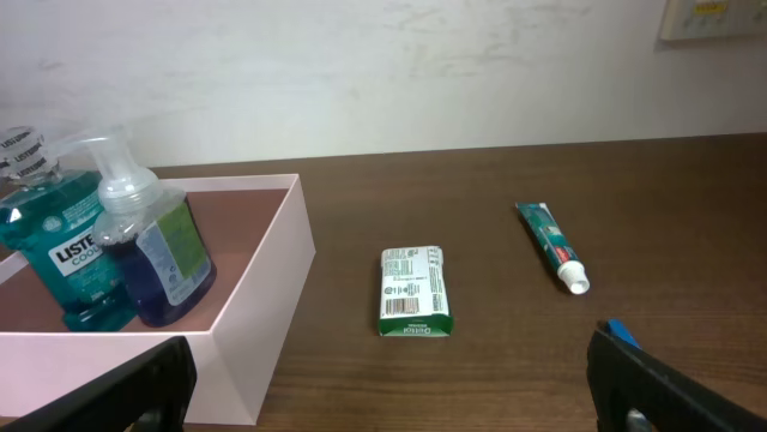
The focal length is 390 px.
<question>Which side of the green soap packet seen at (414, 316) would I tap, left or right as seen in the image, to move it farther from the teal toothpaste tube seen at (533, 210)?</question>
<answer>right</answer>
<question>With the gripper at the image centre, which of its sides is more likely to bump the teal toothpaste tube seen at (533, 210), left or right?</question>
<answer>right</answer>
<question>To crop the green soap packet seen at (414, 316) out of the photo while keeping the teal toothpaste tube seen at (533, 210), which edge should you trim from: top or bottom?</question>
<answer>bottom</answer>
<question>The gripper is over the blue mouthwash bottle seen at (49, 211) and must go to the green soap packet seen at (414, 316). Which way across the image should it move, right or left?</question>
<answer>right</answer>
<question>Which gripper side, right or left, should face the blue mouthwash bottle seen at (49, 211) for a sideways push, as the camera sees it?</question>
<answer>left</answer>
